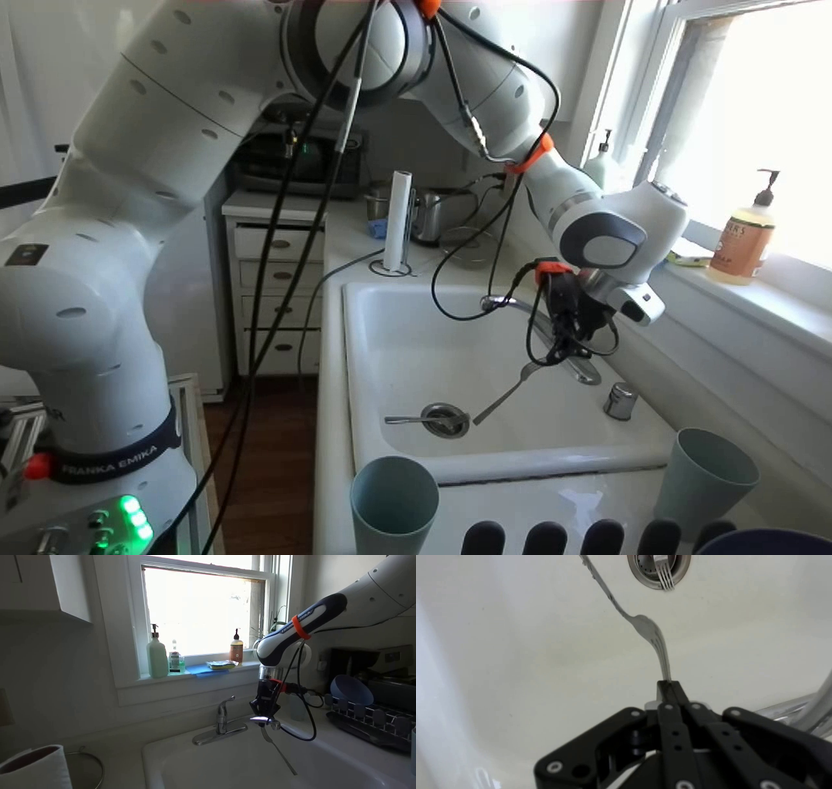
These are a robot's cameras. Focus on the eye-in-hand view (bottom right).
- Which of these two is further from the camera: the point at 490,618, the point at 746,656?
- the point at 746,656
- Let me check the distance from the point at 689,585 to the point at 818,663. Roughly is fine.
- about 313 mm
- What is the true 3D distance from the point at 658,596 to the point at 639,656? Roughly is fine.
- about 111 mm
- What's the z-distance of the point at 639,656 from the camera? Roughly is fine.
- about 423 mm
- Determine whether the point at 818,663 or the point at 658,596 is closer to the camera.
- the point at 658,596
- How far does the point at 689,585 lie from the point of view of this shot? Roughly is fine.
- about 422 mm
